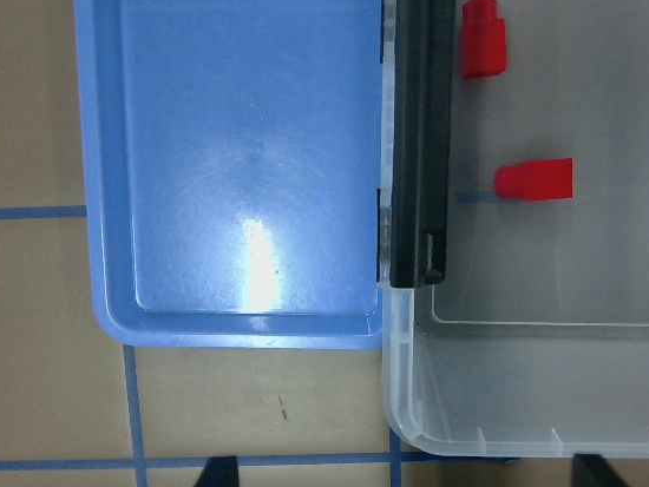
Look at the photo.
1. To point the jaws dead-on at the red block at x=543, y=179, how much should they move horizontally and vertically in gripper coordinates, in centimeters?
Move 12.6 centimeters to the right and 9.5 centimeters up.
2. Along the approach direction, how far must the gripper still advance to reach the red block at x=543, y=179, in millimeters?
I'd say 276 millimeters.
